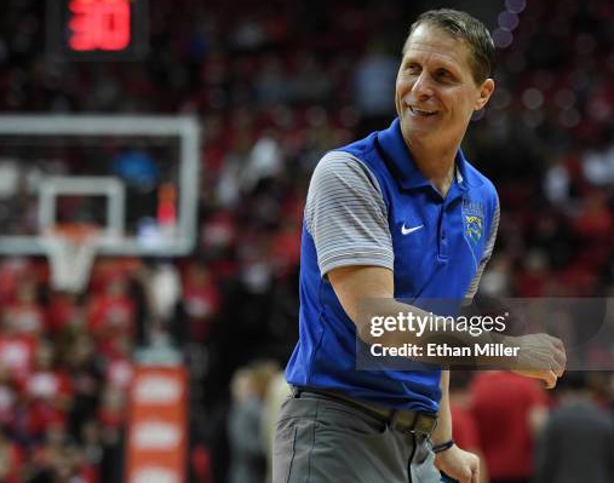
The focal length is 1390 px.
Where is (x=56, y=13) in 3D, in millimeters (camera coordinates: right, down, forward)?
(-2442, -2218, 13487)

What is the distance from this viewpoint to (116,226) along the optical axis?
1630 cm

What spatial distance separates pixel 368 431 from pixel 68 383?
10.3 m

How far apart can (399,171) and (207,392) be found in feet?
36.0

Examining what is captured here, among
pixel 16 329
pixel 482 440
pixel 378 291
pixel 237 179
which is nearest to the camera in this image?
pixel 378 291

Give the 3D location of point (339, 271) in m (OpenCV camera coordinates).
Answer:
(0.07, 0.07, 3.03)

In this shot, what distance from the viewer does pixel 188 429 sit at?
1170 centimetres

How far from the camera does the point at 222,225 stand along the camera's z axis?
1735 centimetres

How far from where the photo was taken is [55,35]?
43.9 ft

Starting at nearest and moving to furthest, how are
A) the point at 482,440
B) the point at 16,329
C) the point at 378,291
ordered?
the point at 378,291 < the point at 482,440 < the point at 16,329

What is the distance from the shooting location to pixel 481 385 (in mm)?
9456

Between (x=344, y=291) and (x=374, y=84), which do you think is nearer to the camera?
(x=344, y=291)

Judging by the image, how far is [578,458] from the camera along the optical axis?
9309mm

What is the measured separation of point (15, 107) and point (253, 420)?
11.5m

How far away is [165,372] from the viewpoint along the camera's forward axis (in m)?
11.5

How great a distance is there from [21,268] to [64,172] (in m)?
1.42

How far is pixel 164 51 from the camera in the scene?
2268 centimetres

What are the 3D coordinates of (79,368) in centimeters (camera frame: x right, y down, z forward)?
(-219, 122, 1331)

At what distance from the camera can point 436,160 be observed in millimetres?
3283

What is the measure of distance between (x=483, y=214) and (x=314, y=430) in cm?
72

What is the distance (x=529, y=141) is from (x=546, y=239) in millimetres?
2534

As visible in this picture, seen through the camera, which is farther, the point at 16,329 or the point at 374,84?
the point at 374,84

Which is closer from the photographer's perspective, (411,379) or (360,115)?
(411,379)
